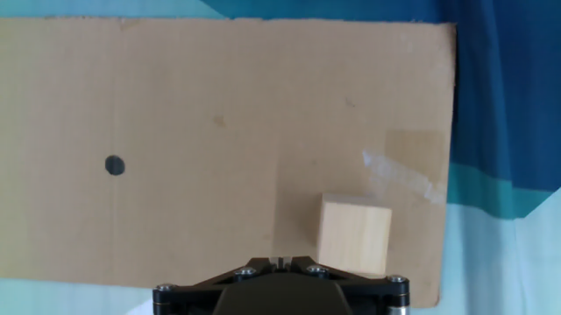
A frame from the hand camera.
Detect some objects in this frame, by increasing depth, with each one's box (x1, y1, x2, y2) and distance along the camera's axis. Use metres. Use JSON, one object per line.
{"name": "wooden block", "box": [318, 194, 392, 276], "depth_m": 0.357}
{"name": "blue fabric sheet", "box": [0, 0, 561, 315], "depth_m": 0.390}

